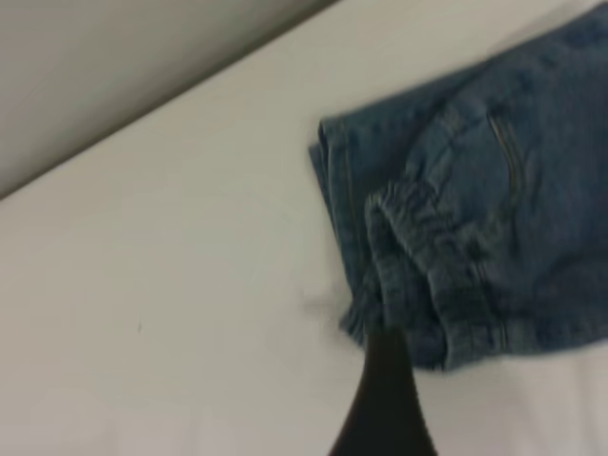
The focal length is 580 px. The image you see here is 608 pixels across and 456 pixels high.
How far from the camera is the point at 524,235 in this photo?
413 mm

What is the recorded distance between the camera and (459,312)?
0.408 m

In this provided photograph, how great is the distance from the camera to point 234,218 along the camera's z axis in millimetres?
474

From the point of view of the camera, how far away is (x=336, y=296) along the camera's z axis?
446mm

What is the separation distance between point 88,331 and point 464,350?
0.973 ft

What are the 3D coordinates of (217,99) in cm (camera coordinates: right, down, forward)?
(-7.8, -11.5, 49.6)

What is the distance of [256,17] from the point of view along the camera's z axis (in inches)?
19.51

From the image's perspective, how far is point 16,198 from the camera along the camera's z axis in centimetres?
51.7

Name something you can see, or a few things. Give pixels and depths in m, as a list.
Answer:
- pants (494, 210): 0.421 m

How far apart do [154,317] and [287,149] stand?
174 millimetres

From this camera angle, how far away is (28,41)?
1.299 feet

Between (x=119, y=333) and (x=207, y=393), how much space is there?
0.088m

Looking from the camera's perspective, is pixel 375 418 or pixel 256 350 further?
pixel 256 350

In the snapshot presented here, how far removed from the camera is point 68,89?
461mm

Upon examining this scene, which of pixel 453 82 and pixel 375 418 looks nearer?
pixel 375 418

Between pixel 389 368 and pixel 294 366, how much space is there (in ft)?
1.163

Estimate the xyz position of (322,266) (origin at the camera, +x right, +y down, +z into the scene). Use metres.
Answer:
(0.010, 0.025, 0.453)
